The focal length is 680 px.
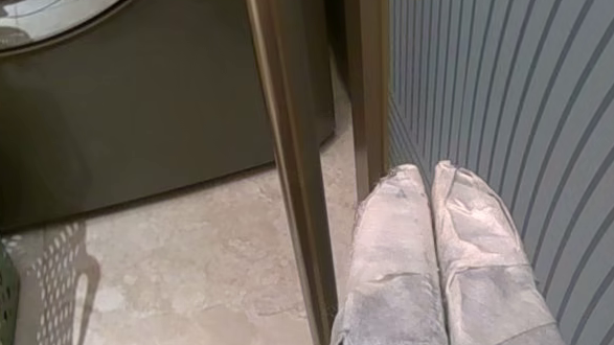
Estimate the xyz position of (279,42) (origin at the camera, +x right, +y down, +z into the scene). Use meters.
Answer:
(-0.012, -0.059, 0.312)

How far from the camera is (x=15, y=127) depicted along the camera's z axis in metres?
0.80

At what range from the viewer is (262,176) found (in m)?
0.96

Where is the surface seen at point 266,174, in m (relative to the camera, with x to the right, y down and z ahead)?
(-0.056, 0.003, 0.963)

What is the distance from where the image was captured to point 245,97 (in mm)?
848

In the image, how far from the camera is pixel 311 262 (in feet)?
1.46

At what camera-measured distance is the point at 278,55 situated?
319mm

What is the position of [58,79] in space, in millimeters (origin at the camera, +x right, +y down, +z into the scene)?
(-269, -100, 770)

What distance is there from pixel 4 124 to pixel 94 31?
161 mm

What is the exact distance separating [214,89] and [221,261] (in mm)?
219

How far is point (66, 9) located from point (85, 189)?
0.26 m

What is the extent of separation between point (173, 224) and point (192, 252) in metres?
0.06

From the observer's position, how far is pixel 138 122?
83.5 centimetres

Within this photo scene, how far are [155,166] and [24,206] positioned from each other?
6.79 inches

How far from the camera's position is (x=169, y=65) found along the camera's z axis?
78.9cm

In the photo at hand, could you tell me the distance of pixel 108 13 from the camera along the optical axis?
0.72m

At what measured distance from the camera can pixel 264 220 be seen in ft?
3.00
